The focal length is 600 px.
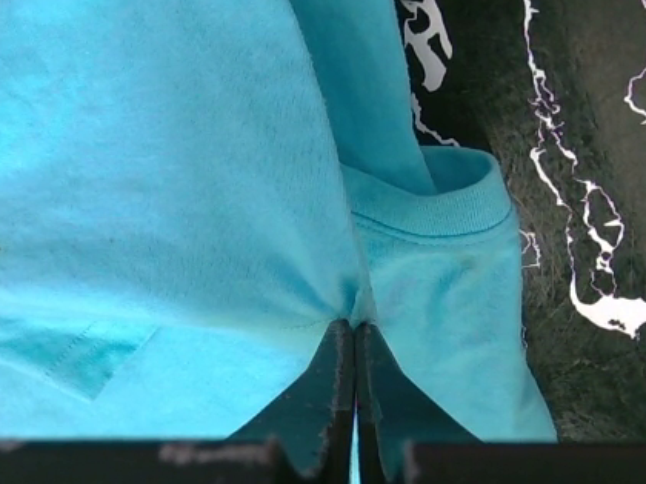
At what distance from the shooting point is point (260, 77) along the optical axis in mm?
181

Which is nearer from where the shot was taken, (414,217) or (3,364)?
(414,217)

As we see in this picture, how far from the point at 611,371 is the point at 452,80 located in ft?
0.40

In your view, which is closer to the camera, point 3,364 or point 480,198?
point 480,198

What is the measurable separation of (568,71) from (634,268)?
0.07m

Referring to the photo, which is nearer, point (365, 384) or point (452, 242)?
point (365, 384)

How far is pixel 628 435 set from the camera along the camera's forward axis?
22.5 centimetres

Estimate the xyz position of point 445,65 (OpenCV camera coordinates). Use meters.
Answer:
(0.039, -0.056, 0.191)

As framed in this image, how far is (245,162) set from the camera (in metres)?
0.19

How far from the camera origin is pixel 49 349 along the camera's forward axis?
0.23m

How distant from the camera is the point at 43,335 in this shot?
22.9 centimetres

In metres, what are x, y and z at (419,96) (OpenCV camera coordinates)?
(0.031, -0.047, 0.195)

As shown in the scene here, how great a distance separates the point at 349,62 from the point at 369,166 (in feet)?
0.11

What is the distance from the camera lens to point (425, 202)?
192mm

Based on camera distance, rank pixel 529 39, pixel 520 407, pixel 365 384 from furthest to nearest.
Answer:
pixel 520 407, pixel 529 39, pixel 365 384

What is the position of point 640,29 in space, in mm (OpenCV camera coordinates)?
(98, -65, 180)

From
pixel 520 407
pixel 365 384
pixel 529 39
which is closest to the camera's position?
pixel 365 384

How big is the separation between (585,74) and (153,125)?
0.454 feet

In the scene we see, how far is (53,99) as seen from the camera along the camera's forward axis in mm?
203

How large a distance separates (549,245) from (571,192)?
1.9 centimetres

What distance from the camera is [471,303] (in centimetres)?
20.6

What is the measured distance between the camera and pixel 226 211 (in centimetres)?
19.3

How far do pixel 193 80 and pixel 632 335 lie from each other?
0.18m
